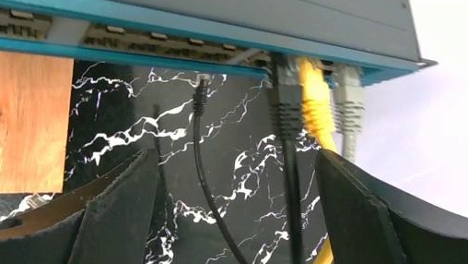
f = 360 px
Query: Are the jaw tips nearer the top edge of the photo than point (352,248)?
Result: Yes.
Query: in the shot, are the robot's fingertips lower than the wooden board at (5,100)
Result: Yes.
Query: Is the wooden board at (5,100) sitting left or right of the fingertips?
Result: Left.
